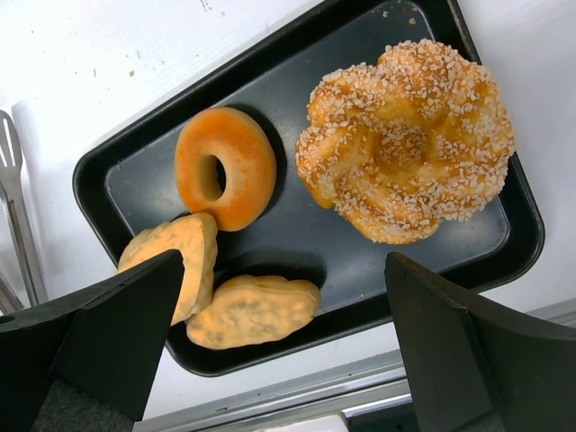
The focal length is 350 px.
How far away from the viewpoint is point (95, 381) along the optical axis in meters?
0.089

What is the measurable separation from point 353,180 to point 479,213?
0.127 m

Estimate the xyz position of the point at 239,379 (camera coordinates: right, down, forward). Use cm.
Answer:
(-5.9, 17.4, 36.8)

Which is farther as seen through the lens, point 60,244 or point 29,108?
point 60,244

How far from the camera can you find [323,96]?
20.0 cm

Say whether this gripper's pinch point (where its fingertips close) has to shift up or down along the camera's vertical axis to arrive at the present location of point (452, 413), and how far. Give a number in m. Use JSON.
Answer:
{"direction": "down", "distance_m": 0.029}

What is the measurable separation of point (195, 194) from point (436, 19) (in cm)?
21.4

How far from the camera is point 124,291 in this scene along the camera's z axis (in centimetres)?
10.3

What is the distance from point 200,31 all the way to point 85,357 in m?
0.264

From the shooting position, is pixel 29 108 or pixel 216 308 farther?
pixel 29 108

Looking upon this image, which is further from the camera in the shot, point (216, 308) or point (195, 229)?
point (216, 308)

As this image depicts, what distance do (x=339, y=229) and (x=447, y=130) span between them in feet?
0.426

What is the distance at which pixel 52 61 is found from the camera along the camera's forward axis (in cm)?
31.0

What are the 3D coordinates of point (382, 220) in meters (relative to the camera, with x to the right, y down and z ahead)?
(0.049, 0.004, 0.203)

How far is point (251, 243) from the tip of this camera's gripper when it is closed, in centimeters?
17.3

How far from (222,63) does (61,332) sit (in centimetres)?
25.2

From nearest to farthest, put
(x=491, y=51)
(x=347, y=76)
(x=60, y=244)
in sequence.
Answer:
(x=347, y=76), (x=491, y=51), (x=60, y=244)

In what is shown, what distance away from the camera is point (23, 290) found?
393 mm

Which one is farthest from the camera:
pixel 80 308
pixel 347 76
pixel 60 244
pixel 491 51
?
pixel 60 244

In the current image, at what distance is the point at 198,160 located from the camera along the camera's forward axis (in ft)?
0.894

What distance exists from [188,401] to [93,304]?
0.365 meters

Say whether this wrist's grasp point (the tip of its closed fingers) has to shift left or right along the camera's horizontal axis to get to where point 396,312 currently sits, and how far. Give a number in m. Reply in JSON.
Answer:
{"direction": "right", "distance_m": 0.043}

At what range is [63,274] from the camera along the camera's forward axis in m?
0.376

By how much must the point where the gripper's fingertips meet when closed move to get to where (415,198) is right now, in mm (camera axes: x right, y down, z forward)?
(74, -28, 52)

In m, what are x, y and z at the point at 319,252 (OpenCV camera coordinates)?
(0.020, 0.034, 0.308)

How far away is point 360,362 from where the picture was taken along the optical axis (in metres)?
0.336

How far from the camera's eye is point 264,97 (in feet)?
0.924
